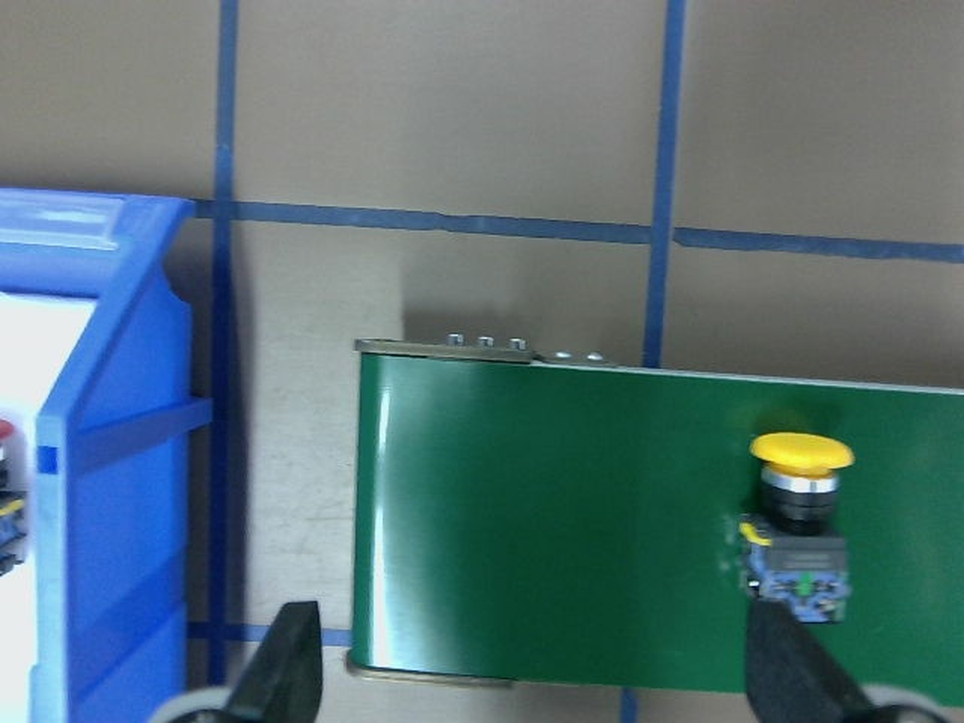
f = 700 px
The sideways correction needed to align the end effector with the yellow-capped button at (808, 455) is 12.7 centimeters right.
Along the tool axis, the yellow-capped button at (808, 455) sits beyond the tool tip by 14.6 centimeters.
